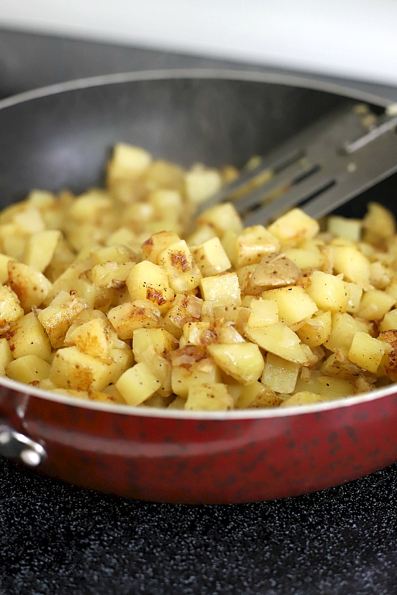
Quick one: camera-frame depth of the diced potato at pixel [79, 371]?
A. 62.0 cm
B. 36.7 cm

B

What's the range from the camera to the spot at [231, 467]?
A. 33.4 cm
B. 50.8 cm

A

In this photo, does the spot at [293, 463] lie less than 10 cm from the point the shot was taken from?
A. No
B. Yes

A

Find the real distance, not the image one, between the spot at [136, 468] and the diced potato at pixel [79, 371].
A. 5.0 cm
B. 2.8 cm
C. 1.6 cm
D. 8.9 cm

A

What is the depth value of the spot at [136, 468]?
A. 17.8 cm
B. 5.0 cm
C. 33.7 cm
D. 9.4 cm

C

